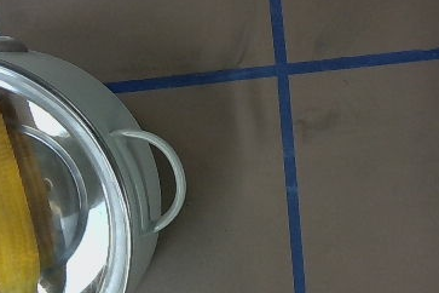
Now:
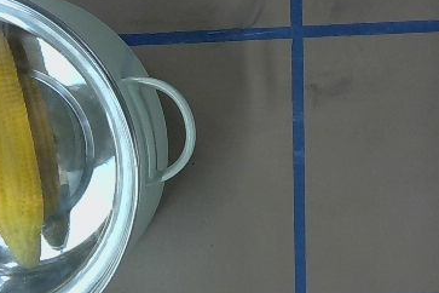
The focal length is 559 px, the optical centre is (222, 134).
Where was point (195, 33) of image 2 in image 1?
[181, 76]
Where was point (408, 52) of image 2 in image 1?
[392, 83]
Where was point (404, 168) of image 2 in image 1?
[397, 197]
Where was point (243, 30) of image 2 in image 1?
[229, 71]
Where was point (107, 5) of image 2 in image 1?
[92, 55]
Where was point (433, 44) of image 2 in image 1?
[417, 73]
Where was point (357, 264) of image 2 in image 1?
out of view
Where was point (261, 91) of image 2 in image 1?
[250, 129]
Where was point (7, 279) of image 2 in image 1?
out of view
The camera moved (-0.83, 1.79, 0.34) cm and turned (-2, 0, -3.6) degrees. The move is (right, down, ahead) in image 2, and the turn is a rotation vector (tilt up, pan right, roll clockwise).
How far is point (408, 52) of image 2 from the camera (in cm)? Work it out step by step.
In image 1: (392, 83)
Lens distortion: small
With the camera's turn undone = (392, 83) rotated by (2, 0, 3.6) degrees = (396, 74)
Disparity in y = 74 - 52 = 22 px
Pixels from centre = 74 - 134 = -60 px
Depth = (focal length * move down - pixels from centre * move ahead) / disparity = (559 * 1.79 - (-60) * 0.34) / 22 = (1000.61 - (-20.4)) / 22 = 1021.01 / 22 = 46.4 cm
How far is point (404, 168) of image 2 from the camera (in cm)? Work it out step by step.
In image 1: (397, 197)
Lens distortion: small
With the camera's turn undone = (397, 197) rotated by (2, 0, 3.6) degrees = (393, 188)
Disparity in y = 188 - 168 = 20 px
Pixels from centre = 188 - 134 = 54 px
Depth = (focal length * move down - pixels from centre * move ahead) / disparity = (559 * 1.79 - 54 * 0.34) / 20 = (1000.61 - 18.36) / 20 = 982.25 / 20 = 49.1 cm
